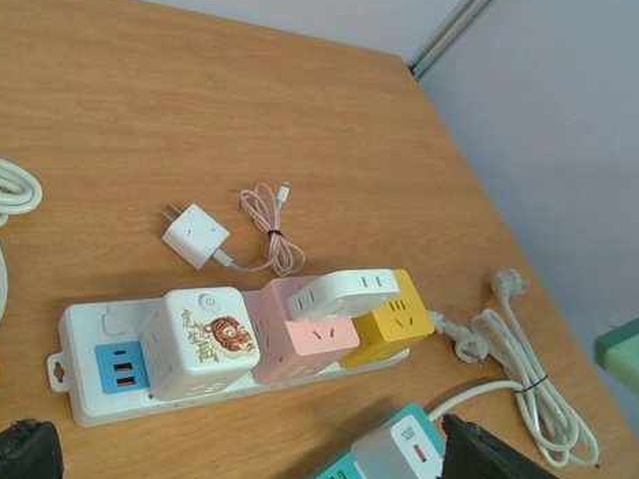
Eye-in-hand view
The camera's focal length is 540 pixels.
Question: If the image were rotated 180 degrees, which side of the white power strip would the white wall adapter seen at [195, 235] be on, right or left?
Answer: Left.

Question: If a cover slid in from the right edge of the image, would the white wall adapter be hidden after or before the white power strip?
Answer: Before.

